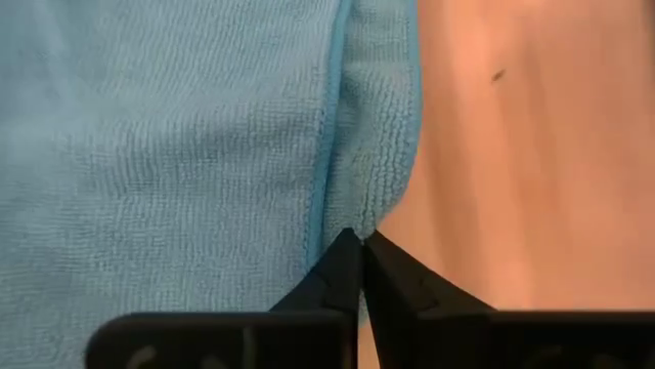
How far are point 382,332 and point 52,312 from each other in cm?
10.0

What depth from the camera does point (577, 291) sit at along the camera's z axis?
0.507ft

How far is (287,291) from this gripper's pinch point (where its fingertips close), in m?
0.031

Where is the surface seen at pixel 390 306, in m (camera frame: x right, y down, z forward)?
(0.013, 0.026, 0.073)

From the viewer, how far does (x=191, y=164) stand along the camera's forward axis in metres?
0.115

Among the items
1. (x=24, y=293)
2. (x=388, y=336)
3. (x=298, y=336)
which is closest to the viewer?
(x=298, y=336)

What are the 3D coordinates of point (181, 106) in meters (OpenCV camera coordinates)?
(-0.053, -0.029, 0.117)

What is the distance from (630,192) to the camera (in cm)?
17.5

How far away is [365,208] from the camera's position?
0.364 ft

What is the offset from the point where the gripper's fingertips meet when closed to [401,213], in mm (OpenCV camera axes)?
(19, -8, 26)

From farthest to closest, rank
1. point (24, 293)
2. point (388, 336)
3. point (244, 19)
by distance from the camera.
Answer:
1. point (244, 19)
2. point (24, 293)
3. point (388, 336)

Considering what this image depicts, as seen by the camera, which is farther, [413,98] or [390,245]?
[413,98]

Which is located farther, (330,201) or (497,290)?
(497,290)

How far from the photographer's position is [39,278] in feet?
0.331

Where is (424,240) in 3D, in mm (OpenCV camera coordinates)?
(39, 22, 136)

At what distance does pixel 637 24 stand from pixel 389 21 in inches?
6.88

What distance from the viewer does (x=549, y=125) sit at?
16.6cm

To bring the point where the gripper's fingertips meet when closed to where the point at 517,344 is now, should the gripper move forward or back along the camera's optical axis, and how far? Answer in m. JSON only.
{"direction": "back", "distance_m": 0.074}

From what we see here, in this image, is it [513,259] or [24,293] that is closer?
[24,293]

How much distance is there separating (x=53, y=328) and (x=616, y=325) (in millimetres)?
135

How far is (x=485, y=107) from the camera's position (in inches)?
6.15

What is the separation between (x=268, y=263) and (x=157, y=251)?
0.122 feet

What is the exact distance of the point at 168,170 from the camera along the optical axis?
4.45 inches

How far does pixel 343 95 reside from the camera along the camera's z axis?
0.127 meters

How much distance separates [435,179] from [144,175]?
0.368ft

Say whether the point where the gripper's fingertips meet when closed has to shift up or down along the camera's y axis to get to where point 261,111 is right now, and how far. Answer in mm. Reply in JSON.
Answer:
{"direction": "up", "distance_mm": 46}

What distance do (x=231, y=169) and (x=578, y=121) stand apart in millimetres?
177
